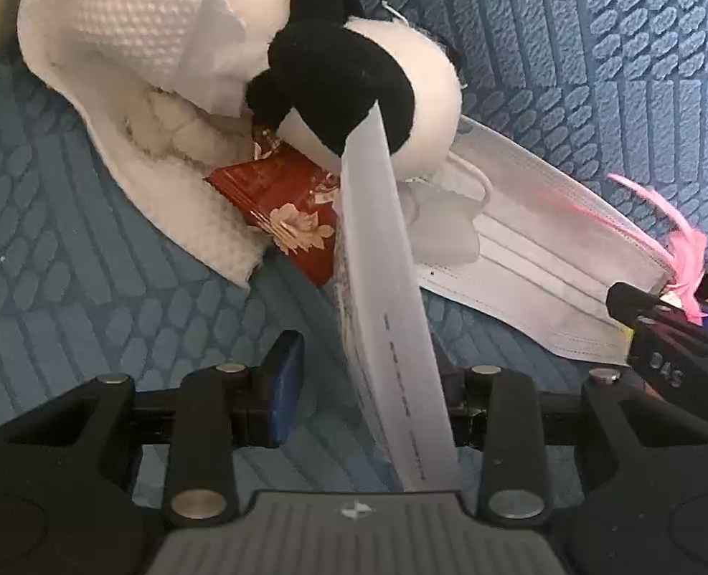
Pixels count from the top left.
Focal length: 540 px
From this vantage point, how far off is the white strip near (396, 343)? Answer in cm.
10 centimeters

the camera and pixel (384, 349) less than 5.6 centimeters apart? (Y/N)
N

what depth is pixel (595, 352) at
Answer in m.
0.25 meters

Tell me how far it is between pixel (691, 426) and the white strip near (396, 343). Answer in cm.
6 centimeters

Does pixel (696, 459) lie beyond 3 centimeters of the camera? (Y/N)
Y

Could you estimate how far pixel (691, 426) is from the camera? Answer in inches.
3 inches

